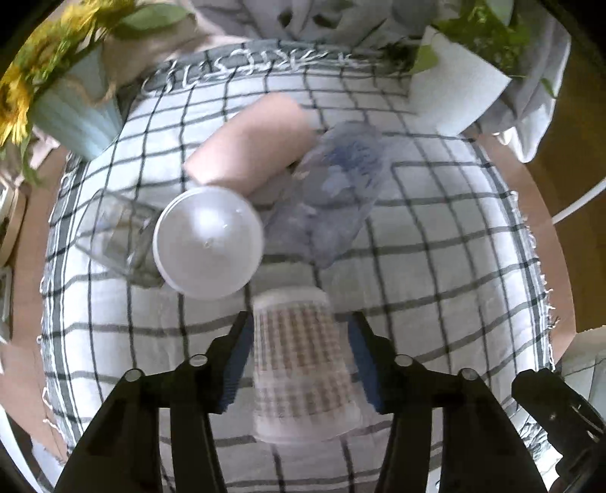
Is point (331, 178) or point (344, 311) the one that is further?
point (344, 311)

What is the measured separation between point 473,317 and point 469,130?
34.1 cm

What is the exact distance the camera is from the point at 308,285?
0.19 metres

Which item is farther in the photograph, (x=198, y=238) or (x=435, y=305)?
(x=435, y=305)

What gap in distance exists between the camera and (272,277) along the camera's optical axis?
18.9 cm

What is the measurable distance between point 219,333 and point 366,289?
12.7 centimetres

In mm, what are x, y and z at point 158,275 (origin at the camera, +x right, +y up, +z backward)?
(-118, -15, -168)

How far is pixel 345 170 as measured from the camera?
0.486 feet

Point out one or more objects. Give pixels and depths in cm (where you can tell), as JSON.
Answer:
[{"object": "white plastic cup", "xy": [208, 248], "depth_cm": 13.3}, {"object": "checked tablecloth", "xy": [436, 266], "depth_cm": 20.2}, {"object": "clear glass", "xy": [110, 237]}, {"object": "pink cup", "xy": [250, 148], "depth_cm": 16.3}, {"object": "clear blue-printed cup", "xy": [337, 190]}, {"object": "sunflower vase", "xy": [72, 110]}]

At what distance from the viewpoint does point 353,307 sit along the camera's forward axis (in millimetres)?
185

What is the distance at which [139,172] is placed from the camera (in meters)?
0.22

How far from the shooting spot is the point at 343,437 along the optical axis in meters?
0.15

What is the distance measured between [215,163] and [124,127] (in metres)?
0.27

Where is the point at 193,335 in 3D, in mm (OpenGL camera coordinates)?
(-88, -64, -169)

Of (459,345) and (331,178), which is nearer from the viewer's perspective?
(331,178)

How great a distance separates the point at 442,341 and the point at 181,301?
23.7 cm

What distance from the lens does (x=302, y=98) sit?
0.27 metres

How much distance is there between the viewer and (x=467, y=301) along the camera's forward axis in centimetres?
19.2
